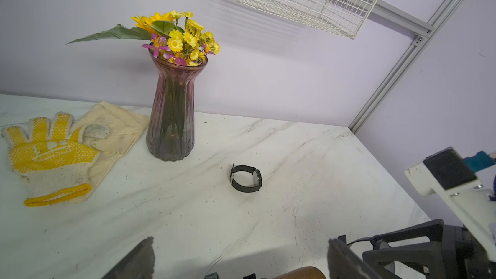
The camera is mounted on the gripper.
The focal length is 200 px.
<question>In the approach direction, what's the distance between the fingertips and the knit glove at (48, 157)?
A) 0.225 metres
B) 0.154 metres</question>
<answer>A</answer>
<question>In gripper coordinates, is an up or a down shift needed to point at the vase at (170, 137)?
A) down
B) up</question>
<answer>A</answer>
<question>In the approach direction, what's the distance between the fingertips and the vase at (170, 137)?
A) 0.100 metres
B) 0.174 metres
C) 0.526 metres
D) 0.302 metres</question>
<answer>D</answer>
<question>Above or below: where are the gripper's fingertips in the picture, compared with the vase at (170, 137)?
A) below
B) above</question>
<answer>A</answer>
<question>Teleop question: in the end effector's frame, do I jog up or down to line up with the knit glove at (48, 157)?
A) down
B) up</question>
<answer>A</answer>
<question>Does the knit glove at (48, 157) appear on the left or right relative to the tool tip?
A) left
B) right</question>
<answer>A</answer>
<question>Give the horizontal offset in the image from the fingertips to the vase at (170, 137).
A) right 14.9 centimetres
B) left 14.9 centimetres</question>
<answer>B</answer>
